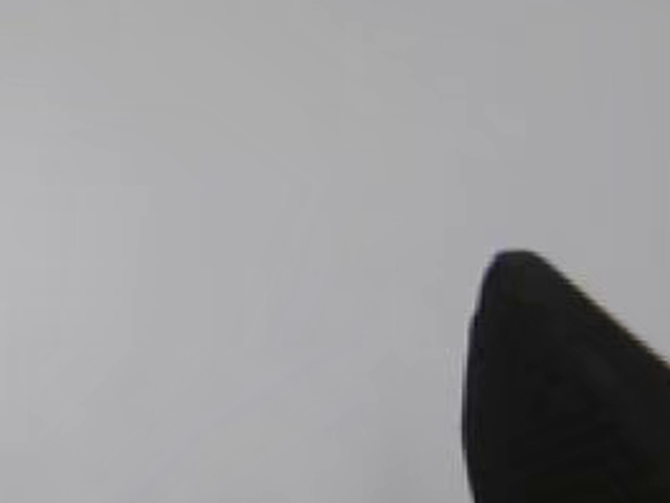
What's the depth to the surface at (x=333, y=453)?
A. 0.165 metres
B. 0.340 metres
B
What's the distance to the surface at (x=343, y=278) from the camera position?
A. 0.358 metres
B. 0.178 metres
A
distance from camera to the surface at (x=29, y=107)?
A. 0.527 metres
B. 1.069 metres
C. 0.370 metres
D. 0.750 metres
C
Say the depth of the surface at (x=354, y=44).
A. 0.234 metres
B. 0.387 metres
B
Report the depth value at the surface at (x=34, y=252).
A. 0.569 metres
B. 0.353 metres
B
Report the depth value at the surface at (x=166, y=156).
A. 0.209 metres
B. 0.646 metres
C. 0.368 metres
C
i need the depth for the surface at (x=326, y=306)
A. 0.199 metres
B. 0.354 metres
B
